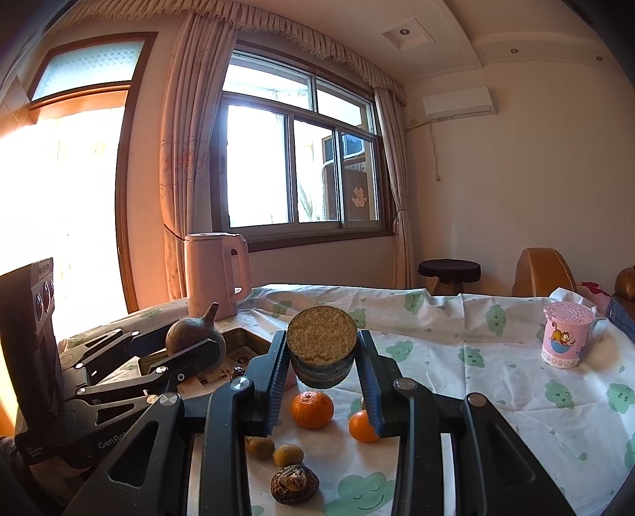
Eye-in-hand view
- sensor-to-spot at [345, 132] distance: 6.5 feet
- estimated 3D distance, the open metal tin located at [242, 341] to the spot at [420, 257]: 8.3 feet
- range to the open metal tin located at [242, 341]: 1.3 feet
